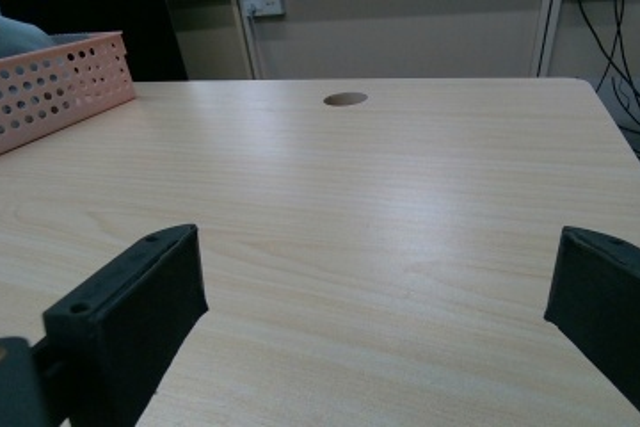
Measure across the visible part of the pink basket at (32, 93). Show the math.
Real size ≈ 8.0 cm
Opposite edges: (29, 54), (50, 131)
Apparent size = √((50 - 29)² + (131 - 54)²) = 80 px
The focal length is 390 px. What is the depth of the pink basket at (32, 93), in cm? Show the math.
Distance = focal length × real size / apparent size = 390 × 8.0 / 80 = 39.0 cm
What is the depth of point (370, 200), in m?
0.252
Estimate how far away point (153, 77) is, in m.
1.395
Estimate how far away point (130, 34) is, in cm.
127.9
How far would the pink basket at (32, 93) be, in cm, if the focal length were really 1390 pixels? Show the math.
Distance = focal length × real size / apparent size = 1390 × 8.0 / 80 = 139.0 cm
